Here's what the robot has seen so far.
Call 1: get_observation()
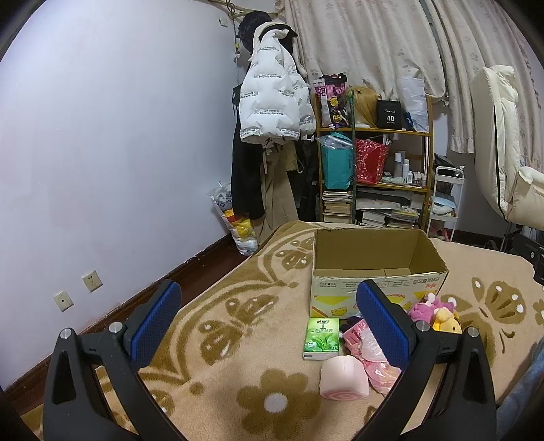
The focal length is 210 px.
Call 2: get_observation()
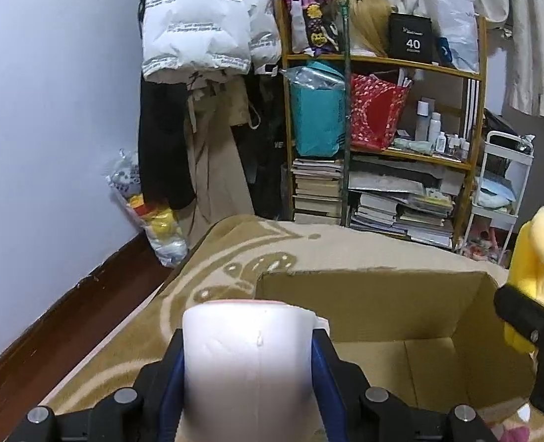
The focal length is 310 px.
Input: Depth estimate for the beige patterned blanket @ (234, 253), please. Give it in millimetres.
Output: 530
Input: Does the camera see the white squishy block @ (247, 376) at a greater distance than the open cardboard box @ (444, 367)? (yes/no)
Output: No
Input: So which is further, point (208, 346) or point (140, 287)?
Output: point (140, 287)
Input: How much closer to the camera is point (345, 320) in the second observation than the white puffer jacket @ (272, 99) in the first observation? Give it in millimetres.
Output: 561
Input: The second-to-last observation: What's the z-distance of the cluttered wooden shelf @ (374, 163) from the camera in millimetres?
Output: 1052
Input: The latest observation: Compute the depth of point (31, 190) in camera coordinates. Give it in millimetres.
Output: 766
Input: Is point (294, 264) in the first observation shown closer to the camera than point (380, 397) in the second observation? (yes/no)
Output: No
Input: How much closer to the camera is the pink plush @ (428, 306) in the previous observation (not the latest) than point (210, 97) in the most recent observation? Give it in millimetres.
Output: 707
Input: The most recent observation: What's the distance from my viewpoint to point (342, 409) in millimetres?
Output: 67
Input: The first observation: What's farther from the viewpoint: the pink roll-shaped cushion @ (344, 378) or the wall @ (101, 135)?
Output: wall
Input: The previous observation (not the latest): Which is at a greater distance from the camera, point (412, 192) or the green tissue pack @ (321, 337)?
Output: point (412, 192)
